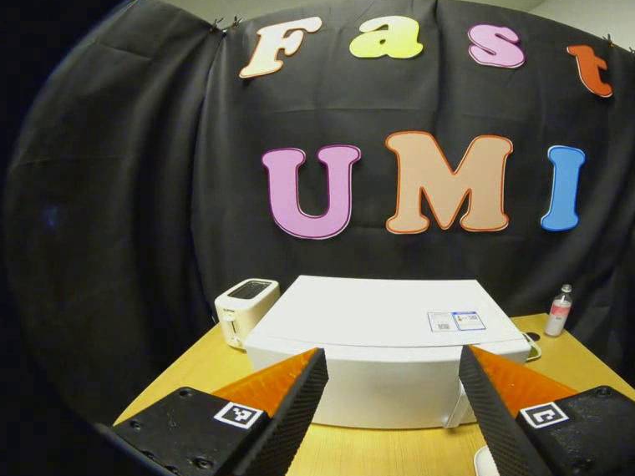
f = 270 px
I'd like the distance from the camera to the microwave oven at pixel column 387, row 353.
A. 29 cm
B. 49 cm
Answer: A.
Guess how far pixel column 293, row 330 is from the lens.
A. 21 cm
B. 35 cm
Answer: B.
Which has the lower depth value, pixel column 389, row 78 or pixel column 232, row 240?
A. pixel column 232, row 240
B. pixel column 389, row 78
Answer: B.
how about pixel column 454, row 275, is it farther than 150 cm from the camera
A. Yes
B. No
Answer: B.
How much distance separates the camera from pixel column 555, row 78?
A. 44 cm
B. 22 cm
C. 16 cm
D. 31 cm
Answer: A.
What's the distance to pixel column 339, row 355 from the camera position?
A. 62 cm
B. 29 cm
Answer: B.
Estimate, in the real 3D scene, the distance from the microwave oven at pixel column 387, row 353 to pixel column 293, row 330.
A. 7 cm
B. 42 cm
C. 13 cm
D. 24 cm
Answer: C.
